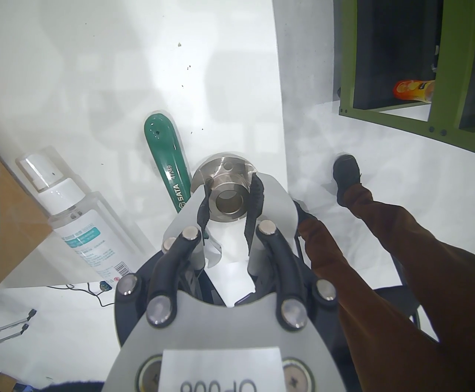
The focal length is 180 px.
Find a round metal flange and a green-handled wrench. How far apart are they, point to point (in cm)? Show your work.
Round metal flange: pixel (226, 178), depth ≈ 12.3 cm
Green-handled wrench: pixel (168, 167), depth ≈ 13.5 cm
Offset in the image plane ≈ 4.5 cm
Depth offset = 13.5 - 12.3 = 1.2 cm
Total distance = √(offset in the image plane² + depth offset²) = √(4.5² + 1.2²) = 4.7 cm
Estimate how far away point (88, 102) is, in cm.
11.9
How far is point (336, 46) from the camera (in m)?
0.601
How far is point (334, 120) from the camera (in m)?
0.728
